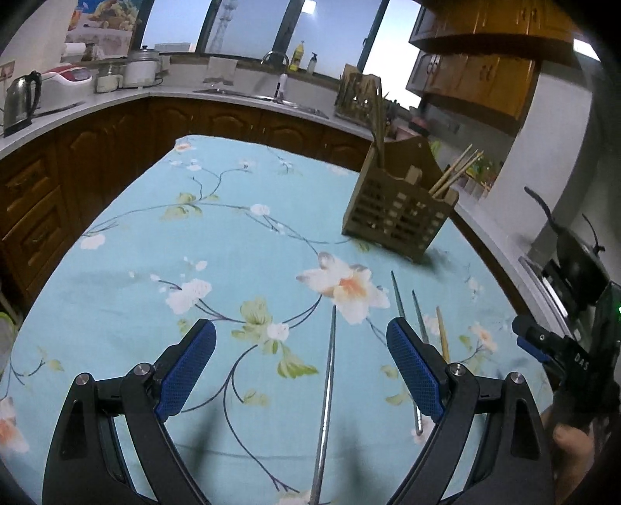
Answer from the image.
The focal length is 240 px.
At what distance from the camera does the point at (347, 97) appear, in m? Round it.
1.3 metres.
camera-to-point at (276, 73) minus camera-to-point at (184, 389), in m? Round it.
1.3 metres.
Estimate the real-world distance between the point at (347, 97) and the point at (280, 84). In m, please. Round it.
0.5 metres.
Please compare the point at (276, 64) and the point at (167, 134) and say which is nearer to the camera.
The point at (167, 134).
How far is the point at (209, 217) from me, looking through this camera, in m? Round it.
0.3 metres.
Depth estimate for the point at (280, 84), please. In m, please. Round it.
1.3 metres.
